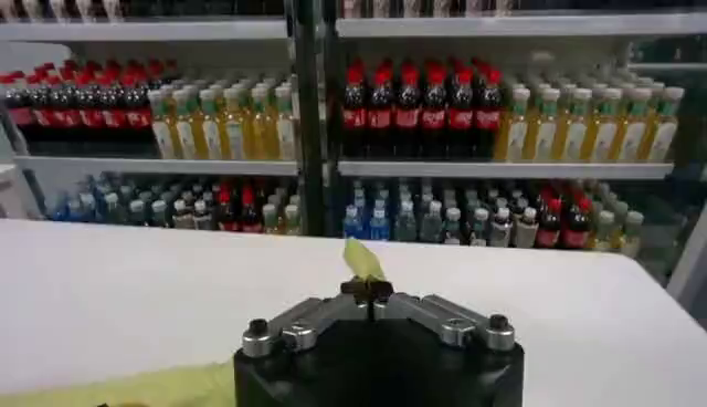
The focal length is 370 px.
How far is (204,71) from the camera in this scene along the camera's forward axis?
121.7 cm

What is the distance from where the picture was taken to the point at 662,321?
37.7cm

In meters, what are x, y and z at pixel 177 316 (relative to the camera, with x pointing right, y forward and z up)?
(-0.193, 0.389, -0.113)

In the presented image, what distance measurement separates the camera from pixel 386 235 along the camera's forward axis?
1.064m

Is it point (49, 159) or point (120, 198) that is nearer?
point (49, 159)

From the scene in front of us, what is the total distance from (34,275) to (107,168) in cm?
71.9

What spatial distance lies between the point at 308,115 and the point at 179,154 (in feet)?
1.465

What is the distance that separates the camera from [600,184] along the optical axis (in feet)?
3.792

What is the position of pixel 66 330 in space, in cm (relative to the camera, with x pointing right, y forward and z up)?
(-29.9, 37.2, -12.2)

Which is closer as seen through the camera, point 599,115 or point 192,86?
point 599,115

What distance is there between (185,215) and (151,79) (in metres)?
0.406

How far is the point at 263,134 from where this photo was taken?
101.6 centimetres

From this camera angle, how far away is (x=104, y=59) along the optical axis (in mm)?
1246

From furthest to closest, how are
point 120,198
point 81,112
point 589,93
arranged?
point 120,198
point 81,112
point 589,93

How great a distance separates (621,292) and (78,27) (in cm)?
127.3

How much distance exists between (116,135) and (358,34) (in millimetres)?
755

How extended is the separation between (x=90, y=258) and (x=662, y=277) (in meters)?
1.259

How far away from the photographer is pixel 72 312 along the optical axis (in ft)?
1.297

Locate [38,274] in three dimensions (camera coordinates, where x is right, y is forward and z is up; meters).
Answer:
(-0.403, 0.455, -0.080)

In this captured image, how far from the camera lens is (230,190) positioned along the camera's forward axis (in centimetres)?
113.4

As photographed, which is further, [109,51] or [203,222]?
[109,51]

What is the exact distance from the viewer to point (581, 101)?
89.6 centimetres

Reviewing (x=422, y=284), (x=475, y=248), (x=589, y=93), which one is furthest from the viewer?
(x=589, y=93)
